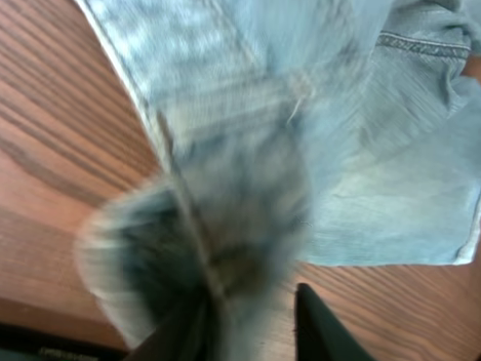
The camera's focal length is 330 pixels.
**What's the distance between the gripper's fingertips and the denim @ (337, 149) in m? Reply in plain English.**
Right now, the denim @ (337, 149) is 0.235m from the gripper tips.

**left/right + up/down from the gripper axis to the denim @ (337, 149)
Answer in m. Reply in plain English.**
To center the denim @ (337, 149) on the tool axis, the gripper moves 0.077m to the right and 0.036m down.

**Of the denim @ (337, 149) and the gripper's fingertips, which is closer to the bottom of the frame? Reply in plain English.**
The gripper's fingertips are closer to the bottom edge than the denim @ (337, 149).

